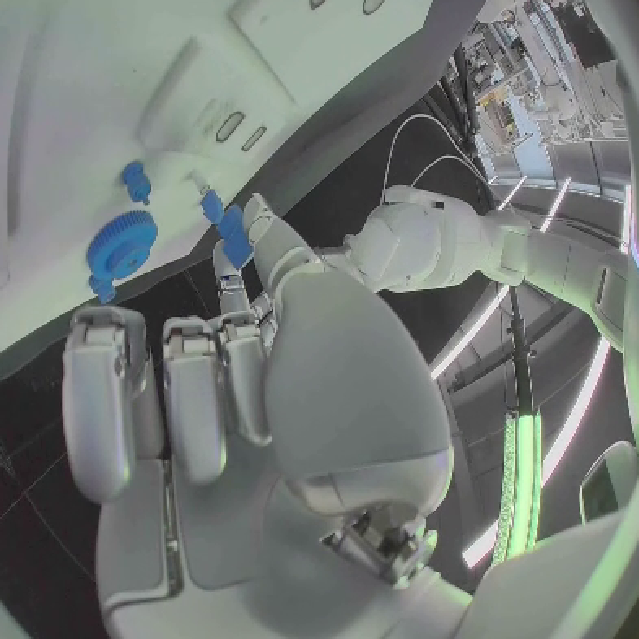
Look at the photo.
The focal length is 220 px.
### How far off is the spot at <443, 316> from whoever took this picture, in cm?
122.9 centimetres

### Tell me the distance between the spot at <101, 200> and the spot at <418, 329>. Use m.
1.318 metres

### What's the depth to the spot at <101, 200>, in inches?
3.1 inches

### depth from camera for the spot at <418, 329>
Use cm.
119.6 centimetres

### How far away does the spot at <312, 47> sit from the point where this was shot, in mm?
95 millimetres

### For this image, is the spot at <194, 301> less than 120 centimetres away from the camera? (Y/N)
Y

